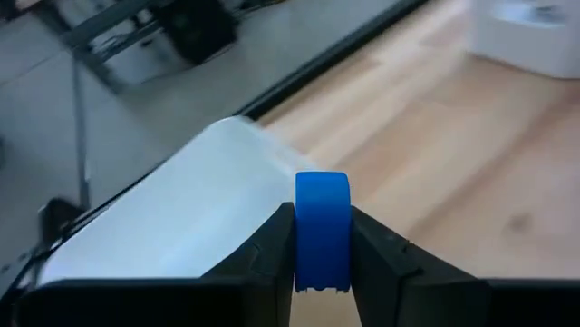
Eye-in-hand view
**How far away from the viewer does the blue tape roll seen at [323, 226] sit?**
around 90 mm

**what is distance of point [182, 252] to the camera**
around 281 mm

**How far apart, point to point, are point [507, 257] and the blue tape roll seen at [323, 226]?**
around 198 mm

